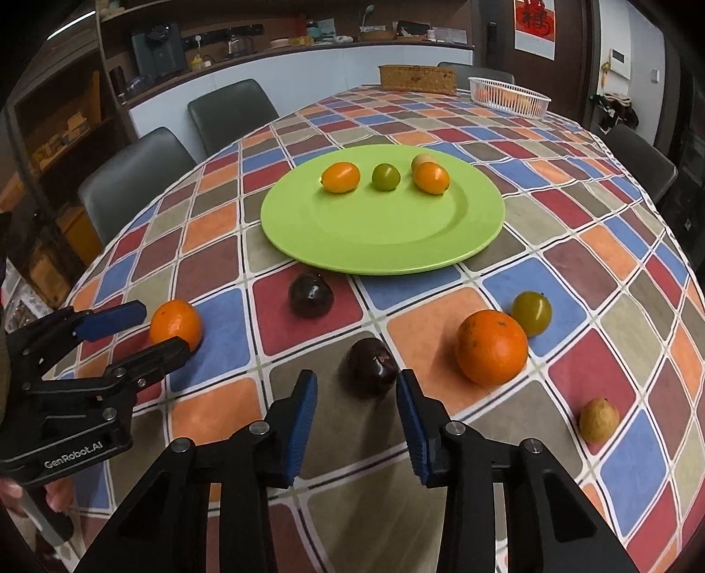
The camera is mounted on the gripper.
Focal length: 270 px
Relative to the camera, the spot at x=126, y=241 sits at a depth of 287 mm.
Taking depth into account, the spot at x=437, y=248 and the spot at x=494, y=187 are 111 mm apart.
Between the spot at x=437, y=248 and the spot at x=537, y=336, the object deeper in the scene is the spot at x=437, y=248.
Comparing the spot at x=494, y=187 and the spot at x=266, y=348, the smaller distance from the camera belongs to the spot at x=266, y=348.
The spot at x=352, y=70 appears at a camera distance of 1407 mm.
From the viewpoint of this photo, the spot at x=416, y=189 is 246 mm away.
